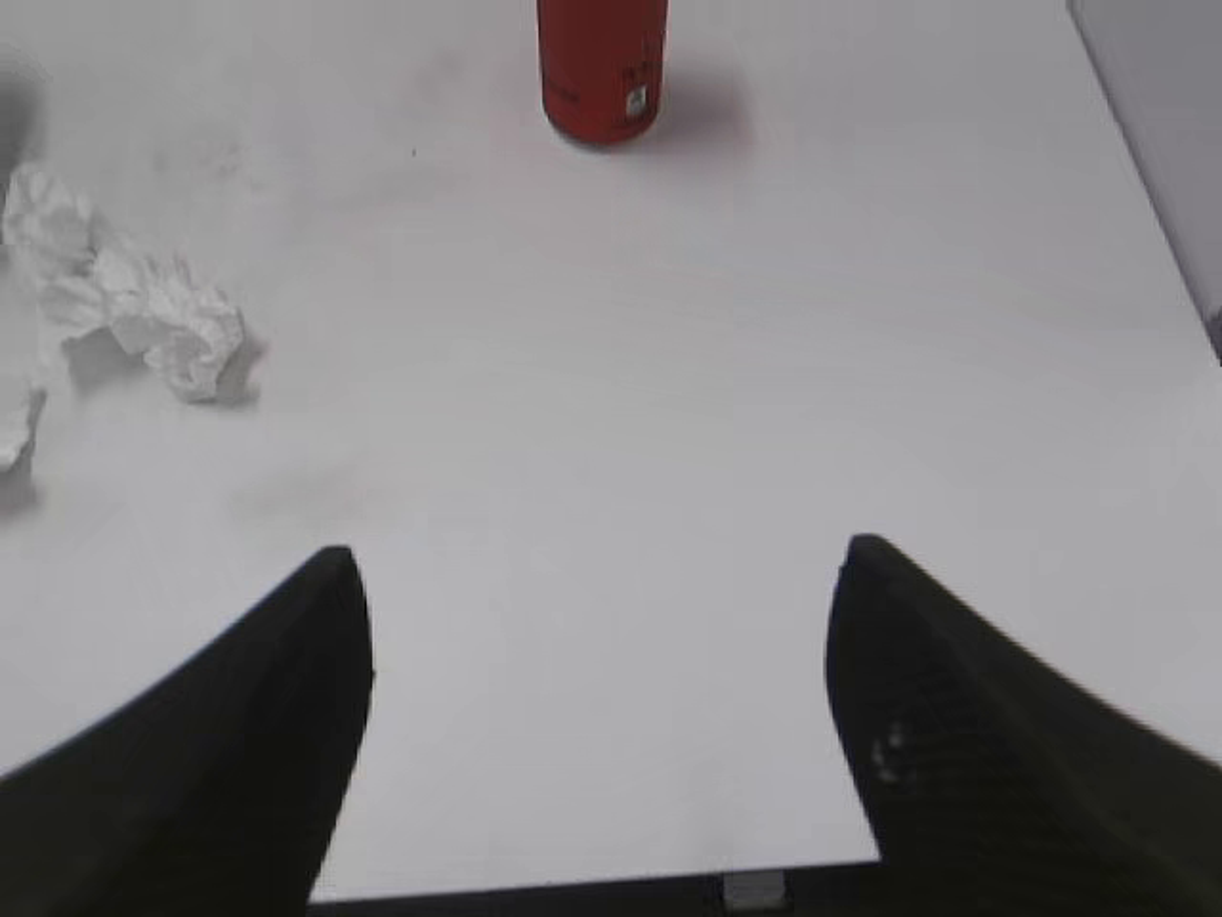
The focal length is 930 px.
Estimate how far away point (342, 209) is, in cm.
41.8
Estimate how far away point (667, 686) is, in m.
0.322
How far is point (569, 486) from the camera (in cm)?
35.8
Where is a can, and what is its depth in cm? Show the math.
Location: (600, 46)
Edge pixels: (541, 72), (661, 72)
Span in the image = 661 - 541 = 120 px
Physical span ≈ 5.3 cm
Depth = focal length · physical span / span in the image = 930 · 5.3 / 120 = 41.1 cm
